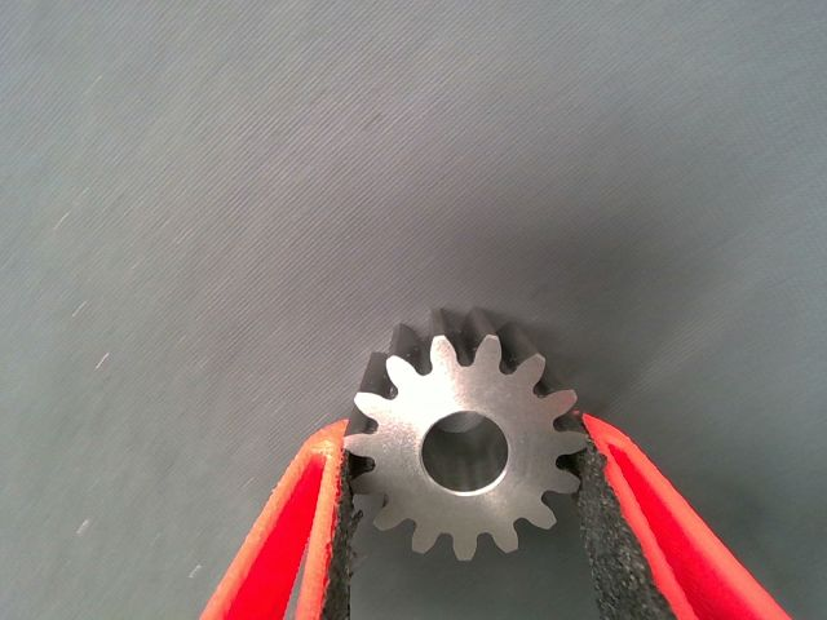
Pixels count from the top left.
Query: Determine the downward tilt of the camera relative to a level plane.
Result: 81°
